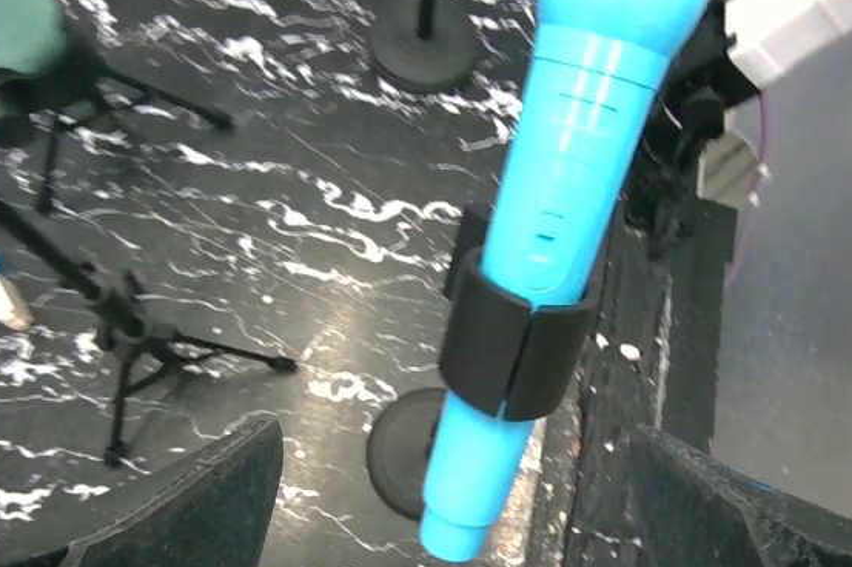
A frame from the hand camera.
Which vertical line of a 3x3 composition grid lies farther from the slim black tripod stand at (x=128, y=333): right or left?
A: left B: right
B
If you covered the half of the photo that does show the green microphone at (x=22, y=36), which half would stay visible, left or right?
A: right B: left
A
